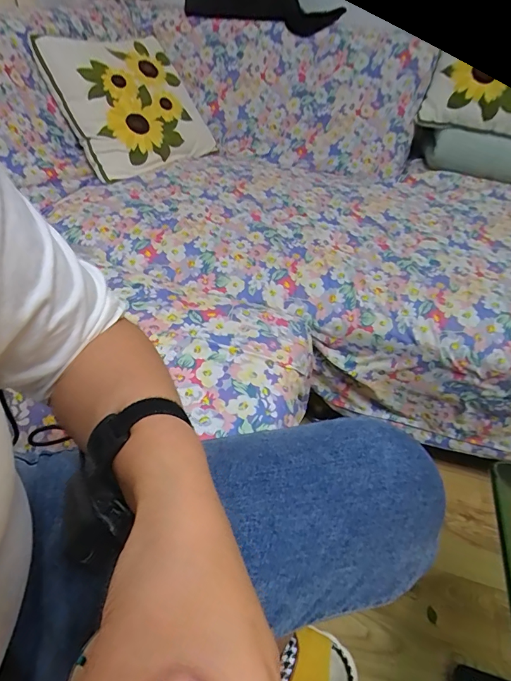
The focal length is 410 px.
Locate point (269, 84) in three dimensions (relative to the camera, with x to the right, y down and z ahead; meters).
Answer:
(0.045, -0.851, 1.362)

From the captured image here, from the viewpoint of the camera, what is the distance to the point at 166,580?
18.0 cm

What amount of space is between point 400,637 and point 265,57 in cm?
164.3

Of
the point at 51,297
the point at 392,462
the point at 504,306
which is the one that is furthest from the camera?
the point at 504,306

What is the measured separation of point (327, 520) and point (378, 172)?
4.198 ft

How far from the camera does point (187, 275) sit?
32.53 inches

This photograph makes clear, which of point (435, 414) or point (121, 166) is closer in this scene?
point (435, 414)

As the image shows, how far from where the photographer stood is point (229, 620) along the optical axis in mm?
182

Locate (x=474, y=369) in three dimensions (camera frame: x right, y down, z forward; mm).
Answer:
(404, 54, 756)

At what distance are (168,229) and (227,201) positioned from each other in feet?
0.62

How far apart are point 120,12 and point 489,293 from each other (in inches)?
57.69

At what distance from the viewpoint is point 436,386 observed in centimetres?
80.0

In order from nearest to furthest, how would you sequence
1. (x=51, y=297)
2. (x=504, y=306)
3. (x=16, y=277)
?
1. (x=16, y=277)
2. (x=51, y=297)
3. (x=504, y=306)

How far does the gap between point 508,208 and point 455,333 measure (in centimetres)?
65.1

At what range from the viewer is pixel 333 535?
33.1 centimetres

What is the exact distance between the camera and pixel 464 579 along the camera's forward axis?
2.731ft

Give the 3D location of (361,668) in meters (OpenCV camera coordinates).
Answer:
(0.183, 0.567, 0.710)

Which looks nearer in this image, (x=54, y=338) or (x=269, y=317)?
(x=54, y=338)

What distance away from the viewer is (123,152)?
1.08 m

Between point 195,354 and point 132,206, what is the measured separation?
1.699 ft

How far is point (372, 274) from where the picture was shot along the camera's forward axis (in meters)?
0.81

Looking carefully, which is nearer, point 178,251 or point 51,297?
point 51,297

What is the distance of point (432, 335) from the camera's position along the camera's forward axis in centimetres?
74.2
